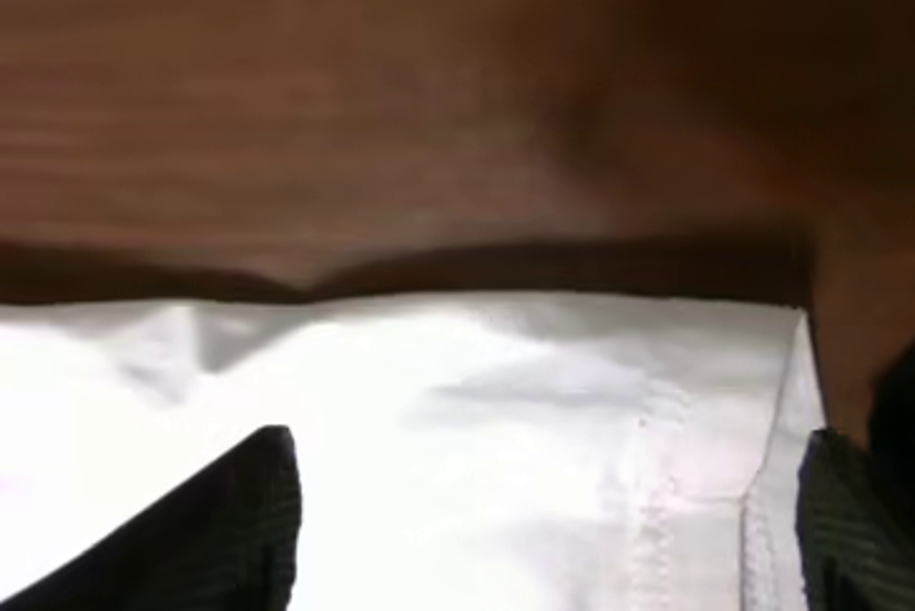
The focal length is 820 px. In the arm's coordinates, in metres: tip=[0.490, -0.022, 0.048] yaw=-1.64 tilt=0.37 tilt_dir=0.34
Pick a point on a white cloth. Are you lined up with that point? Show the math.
White cloth: pixel (551, 438)
Going straight down, the gripper lands at: (589, 370)
Offset right in the picture ≈ -0.008 m
Offset up in the picture ≈ -0.016 m
Picture right, in the arm's axes = (cos(yaw), sin(yaw)) = (cos(-1.64), sin(-1.64)) = (-0.069, -0.998)
Picture up, in the arm's axes = (-sin(yaw), cos(yaw)) = (0.998, -0.069)
Move = offset right · picture right + offset up · picture up = -0.008 · (-0.069, -0.998) + (-0.016) · (0.998, -0.069) = (-0.015, 0.009) m
New position = tip + move = (0.490, -0.022) + (-0.015, 0.009) = (0.475, -0.013) m
Length of the move = √((-0.015)² + 0.009²) = 0.017 m
Lined up (within 0.02 m)? 0.017 < 0.02, so yes
